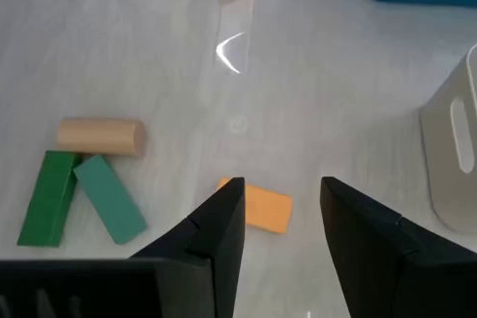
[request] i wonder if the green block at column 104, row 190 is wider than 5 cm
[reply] no
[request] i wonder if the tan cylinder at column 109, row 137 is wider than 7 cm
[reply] no
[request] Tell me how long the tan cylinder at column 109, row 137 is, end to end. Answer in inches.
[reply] 2.6
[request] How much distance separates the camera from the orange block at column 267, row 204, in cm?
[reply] 24.8
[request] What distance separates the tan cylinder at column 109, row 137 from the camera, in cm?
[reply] 24.6
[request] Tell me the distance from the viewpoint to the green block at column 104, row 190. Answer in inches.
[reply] 9.7
